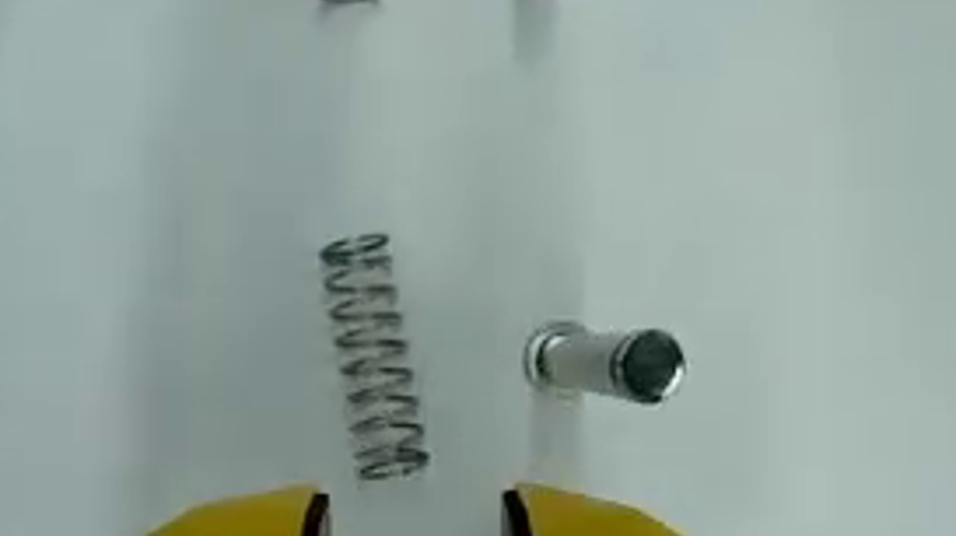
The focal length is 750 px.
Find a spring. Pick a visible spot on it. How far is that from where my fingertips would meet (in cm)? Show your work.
Where the fingertips would meet: at (410, 519), depth: about 12.5 cm
Spring: at (355, 264), depth: about 16.3 cm
Forward = object depth - fingertip depth = 16.3 - 12.5 = 3.8 cm
Right of the fingertips: about -1.1 cm
Down from the fingertips: about -4.3 cm
Total distance = sqrt(forward^2 + right^2 + down^2) = sqrt(3.8^2 + (-1.1)^2 + (-4.3)^2) = 5.8 cm
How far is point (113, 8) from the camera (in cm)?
17.6
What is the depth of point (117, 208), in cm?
16.4
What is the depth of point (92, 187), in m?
0.17
